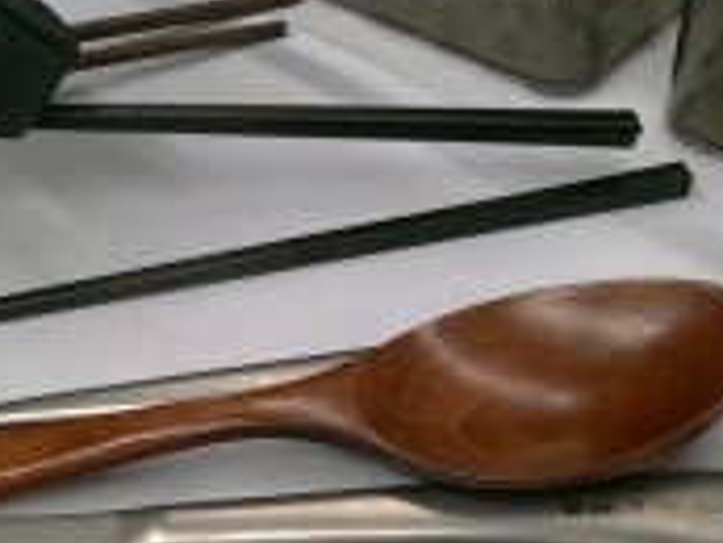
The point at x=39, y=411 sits 0.17 metres from the camera.
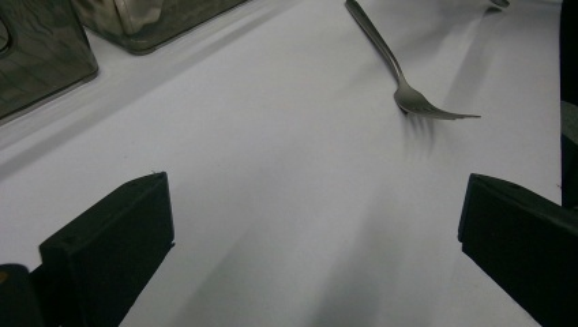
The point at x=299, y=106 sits 0.19 metres from the camera.
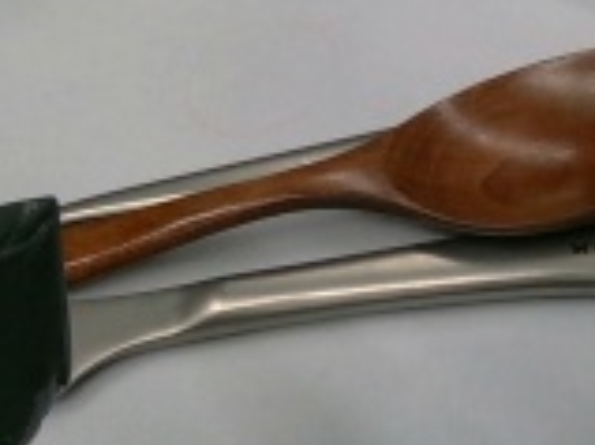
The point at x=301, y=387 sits 0.15 metres from the camera.
